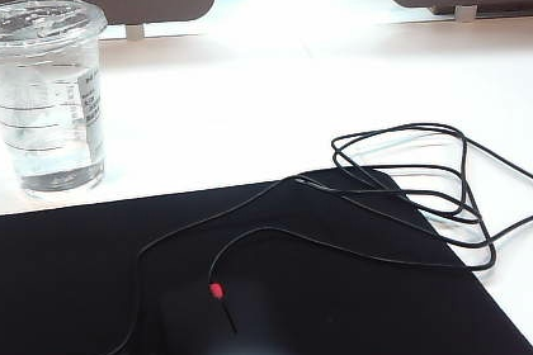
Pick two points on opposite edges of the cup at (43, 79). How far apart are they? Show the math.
Actual size: about 13.3 cm
Edge pixels: (22, 0), (72, 187)
Size in the image = sqrt((72 - 22)^2 + (187 - 0)^2) = 194 px
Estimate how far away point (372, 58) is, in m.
0.62
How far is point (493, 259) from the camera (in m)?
0.33
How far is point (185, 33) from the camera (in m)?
0.72
